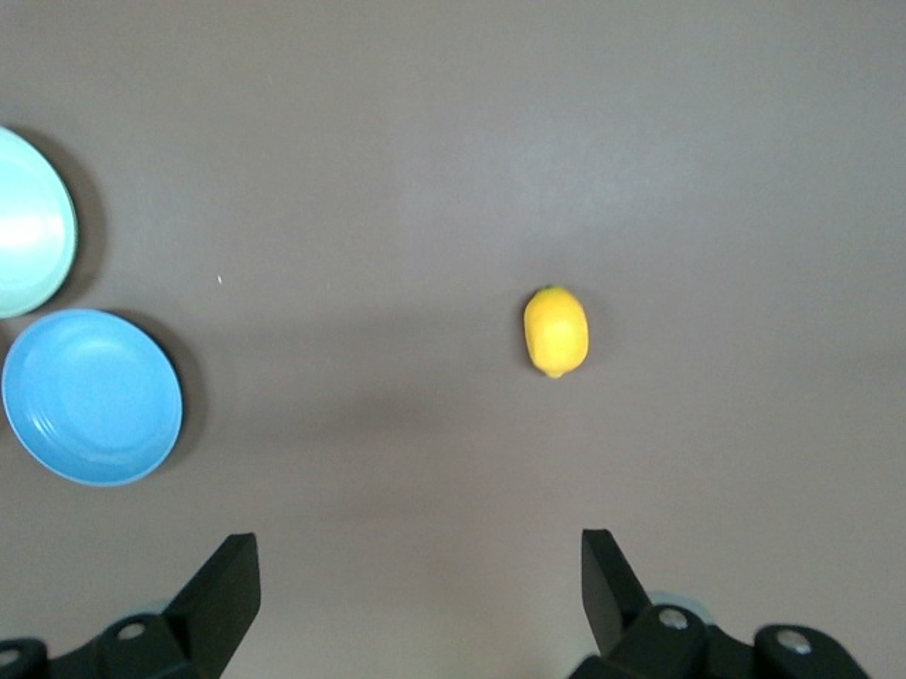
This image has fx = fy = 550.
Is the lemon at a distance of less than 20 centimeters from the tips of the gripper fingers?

no

